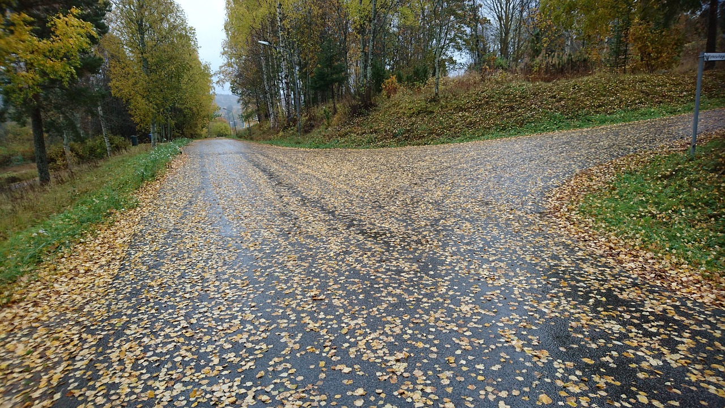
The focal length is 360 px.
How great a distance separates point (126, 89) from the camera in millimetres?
23500

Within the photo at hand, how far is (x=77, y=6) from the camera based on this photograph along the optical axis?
1367cm

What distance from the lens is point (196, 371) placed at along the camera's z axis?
3.61m

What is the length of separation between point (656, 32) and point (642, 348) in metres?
23.6

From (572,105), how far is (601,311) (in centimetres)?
1676

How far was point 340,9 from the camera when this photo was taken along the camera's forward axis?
2755 centimetres

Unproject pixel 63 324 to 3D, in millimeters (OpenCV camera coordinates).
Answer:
(-3787, 1526, 4559)

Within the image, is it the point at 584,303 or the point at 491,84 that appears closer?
the point at 584,303

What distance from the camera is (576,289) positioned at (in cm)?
484

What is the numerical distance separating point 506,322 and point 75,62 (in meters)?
12.0

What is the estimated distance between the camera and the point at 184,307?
481 cm

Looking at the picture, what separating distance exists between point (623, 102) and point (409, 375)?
19.1 m

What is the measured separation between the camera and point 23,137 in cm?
3189

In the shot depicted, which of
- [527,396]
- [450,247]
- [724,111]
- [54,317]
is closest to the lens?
[527,396]

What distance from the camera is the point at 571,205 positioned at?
26.3ft

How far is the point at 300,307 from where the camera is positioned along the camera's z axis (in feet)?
15.4

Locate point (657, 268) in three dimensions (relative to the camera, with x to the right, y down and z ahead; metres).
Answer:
(4.34, 0.95, 5.29)

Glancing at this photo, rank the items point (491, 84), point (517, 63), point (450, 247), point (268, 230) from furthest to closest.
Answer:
1. point (517, 63)
2. point (491, 84)
3. point (268, 230)
4. point (450, 247)

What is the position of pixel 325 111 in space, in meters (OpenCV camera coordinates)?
(-2.75, -6.93, 27.06)

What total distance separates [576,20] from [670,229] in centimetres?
2365

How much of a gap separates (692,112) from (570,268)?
46.8 ft

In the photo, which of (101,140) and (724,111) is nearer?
(724,111)
